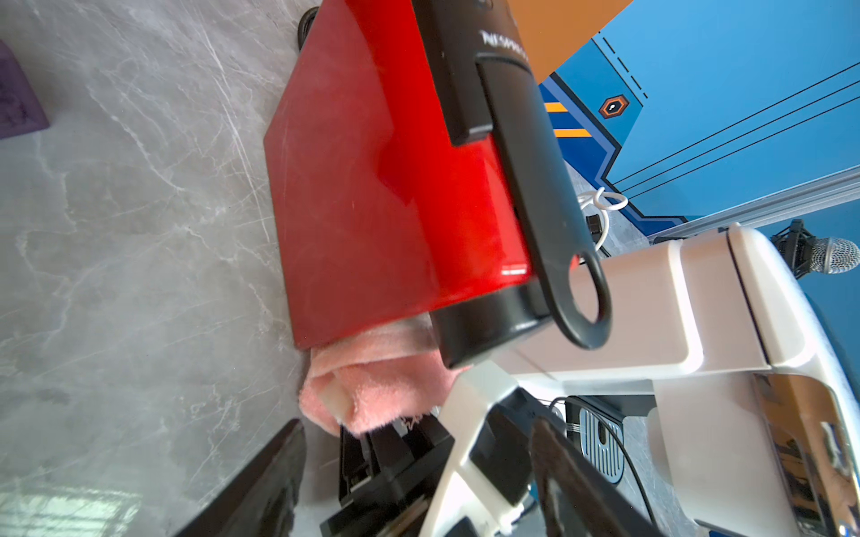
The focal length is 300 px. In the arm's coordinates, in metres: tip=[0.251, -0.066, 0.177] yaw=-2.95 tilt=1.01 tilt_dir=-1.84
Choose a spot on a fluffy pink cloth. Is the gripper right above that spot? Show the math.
Fluffy pink cloth: at (380, 377)
Spot straight below the gripper: (288, 412)
Offset right in the image ~ 0.022 m
Offset up in the image ~ 0.019 m
Image right, in the arm's axes = (cos(yaw), sin(yaw)) = (cos(-2.95), sin(-2.95)) = (-0.982, -0.190)
Image up, in the arm's axes = (-sin(yaw), cos(yaw)) = (0.190, -0.982)
Move = offset right * image right + offset up * image up = 0.022 * (-0.982, -0.190) + 0.019 * (0.190, -0.982) = (-0.018, -0.023) m
New position = tip + move = (0.251, -0.066) + (-0.018, -0.023) = (0.233, -0.089) m
Length of the move = sqrt((-0.018)**2 + (-0.023)**2) = 0.029 m
Lined up (within 0.02 m)? 0.029 >= 0.02, so no
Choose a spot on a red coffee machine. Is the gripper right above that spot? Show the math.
Red coffee machine: at (428, 215)
Spot straight below the gripper: (288, 412)
Offset right in the image ~ -0.005 m (measured in the arm's xy plane; from this camera angle, the point appears right of the landing spot)
Offset up in the image ~ 0.067 m
Image right, in the arm's axes = (cos(yaw), sin(yaw)) = (cos(-2.95), sin(-2.95)) = (-0.982, -0.190)
Image up, in the arm's axes = (-sin(yaw), cos(yaw)) = (0.190, -0.982)
Move = offset right * image right + offset up * image up = -0.005 * (-0.982, -0.190) + 0.067 * (0.190, -0.982) = (0.018, -0.065) m
New position = tip + move = (0.251, -0.066) + (0.018, -0.065) = (0.269, -0.131) m
Length of the move = sqrt(0.018**2 + (-0.065)**2) = 0.067 m
Lined up (within 0.02 m)? 0.067 >= 0.02, so no
